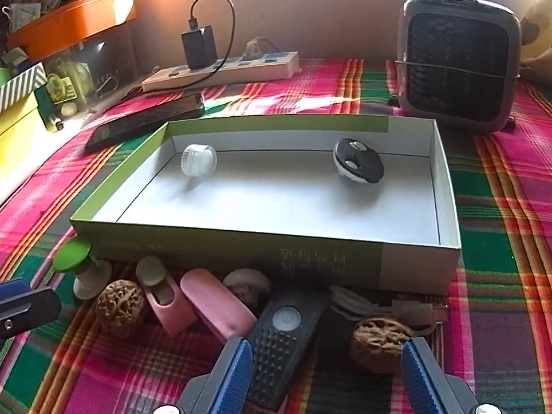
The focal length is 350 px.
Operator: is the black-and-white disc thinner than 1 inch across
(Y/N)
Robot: N.
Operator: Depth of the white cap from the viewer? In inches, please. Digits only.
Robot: 10.3
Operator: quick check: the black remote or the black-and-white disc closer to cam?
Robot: black remote
